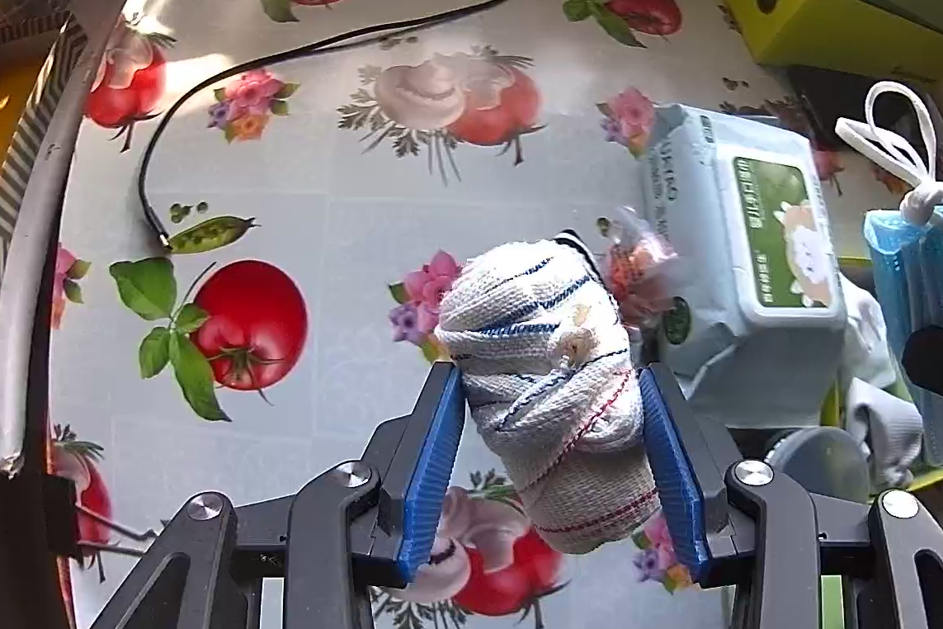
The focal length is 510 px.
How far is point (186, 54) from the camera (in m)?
0.255
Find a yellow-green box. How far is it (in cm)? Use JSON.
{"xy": [794, 19], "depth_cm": 32.4}
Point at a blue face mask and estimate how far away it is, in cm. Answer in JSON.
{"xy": [927, 247], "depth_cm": 10.5}
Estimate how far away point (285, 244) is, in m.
0.243
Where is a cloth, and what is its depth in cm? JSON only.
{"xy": [533, 333], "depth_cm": 11.3}
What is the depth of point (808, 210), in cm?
24.3
